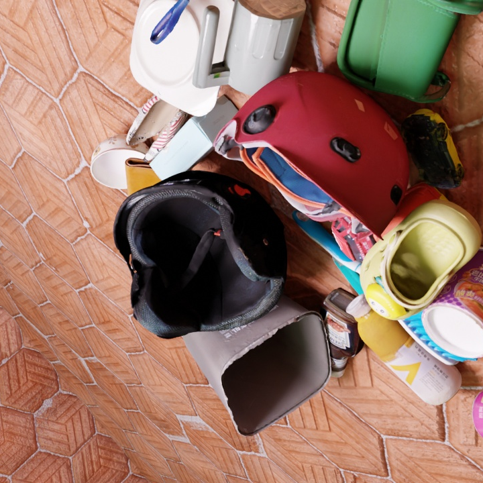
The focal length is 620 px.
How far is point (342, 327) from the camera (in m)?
0.997
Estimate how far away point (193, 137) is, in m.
0.908
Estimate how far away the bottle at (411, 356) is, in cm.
89.3
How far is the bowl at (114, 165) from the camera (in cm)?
109.3
